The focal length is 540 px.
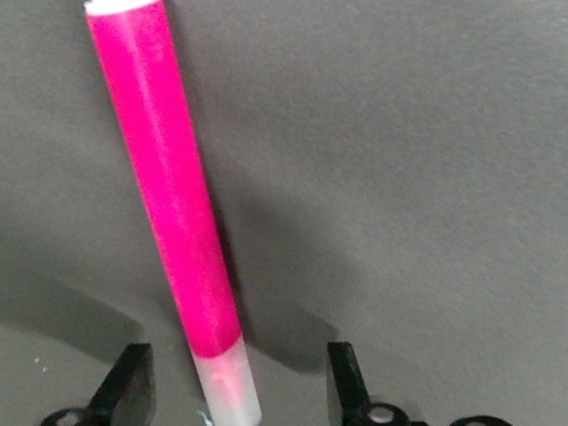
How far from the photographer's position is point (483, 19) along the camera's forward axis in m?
0.111

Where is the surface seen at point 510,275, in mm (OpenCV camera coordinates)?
(61, 17, 145)

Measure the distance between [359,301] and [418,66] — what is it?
2.64 inches

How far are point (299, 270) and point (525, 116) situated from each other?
2.69 inches

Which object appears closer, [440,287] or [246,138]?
[246,138]

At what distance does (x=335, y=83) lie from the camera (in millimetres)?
120

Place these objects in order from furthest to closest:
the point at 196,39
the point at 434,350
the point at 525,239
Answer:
the point at 434,350, the point at 525,239, the point at 196,39

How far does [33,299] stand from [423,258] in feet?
0.368

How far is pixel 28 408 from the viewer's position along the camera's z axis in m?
0.181

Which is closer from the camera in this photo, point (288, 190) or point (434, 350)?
point (288, 190)

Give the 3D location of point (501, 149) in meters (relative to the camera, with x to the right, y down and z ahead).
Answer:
(0.051, -0.015, 0.126)

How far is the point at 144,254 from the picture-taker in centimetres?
14.6

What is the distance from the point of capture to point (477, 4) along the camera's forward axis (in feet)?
0.360

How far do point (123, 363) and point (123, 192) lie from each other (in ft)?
0.157

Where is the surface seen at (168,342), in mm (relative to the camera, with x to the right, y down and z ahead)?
(-35, 39, 163)

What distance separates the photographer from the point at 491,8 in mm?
110

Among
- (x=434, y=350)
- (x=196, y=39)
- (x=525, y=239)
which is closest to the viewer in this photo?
(x=196, y=39)

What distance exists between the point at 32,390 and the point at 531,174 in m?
0.165

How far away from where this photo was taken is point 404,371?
0.541 ft

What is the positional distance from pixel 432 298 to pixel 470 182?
37mm

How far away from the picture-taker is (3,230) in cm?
14.4

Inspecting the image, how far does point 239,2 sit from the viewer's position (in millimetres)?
111
